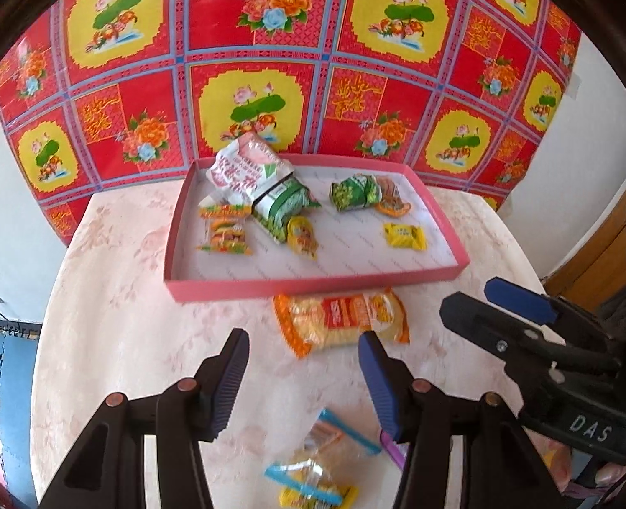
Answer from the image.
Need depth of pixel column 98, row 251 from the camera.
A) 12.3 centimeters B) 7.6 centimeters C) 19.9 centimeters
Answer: C
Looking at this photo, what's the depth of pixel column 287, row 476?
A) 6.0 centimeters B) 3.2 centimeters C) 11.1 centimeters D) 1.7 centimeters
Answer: C
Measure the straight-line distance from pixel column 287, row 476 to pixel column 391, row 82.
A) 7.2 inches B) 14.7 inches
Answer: B
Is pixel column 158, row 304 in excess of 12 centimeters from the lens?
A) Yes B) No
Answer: A
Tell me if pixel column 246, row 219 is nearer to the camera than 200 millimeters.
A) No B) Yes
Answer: A
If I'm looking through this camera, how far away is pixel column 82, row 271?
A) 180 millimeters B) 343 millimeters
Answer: A
